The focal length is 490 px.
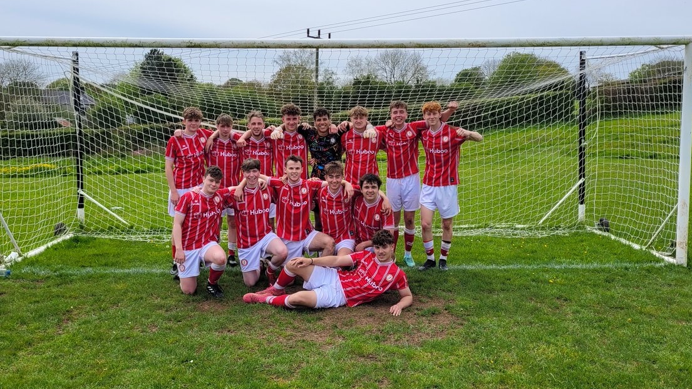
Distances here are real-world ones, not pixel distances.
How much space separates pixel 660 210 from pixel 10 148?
863 centimetres

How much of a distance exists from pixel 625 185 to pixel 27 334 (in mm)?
12673

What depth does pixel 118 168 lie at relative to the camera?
29.4 feet

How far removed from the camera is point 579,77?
734cm

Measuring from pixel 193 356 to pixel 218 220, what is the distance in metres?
1.73

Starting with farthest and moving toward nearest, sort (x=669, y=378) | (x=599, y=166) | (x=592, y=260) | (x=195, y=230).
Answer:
(x=599, y=166)
(x=592, y=260)
(x=195, y=230)
(x=669, y=378)

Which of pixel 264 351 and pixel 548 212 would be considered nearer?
pixel 264 351

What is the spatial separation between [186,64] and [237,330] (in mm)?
3568

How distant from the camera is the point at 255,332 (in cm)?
385

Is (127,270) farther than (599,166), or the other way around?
(599,166)

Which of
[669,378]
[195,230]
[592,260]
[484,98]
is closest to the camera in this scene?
[669,378]

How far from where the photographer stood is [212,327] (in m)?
3.91

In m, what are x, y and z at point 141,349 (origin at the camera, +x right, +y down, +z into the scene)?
(-1.46, 1.11, 3.51)

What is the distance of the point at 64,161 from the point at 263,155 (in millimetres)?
3634

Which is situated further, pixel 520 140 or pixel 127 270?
pixel 520 140

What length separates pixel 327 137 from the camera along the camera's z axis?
218 inches

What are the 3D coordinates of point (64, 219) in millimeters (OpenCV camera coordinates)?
(-4380, 389, 7586)

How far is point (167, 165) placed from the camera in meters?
5.28

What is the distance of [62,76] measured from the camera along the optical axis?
22.3 feet

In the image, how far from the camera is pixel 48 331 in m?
3.82

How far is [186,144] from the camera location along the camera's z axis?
17.7 ft

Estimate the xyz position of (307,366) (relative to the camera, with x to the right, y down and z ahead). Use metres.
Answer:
(-0.25, 1.14, 3.26)

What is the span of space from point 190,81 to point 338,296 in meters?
3.77
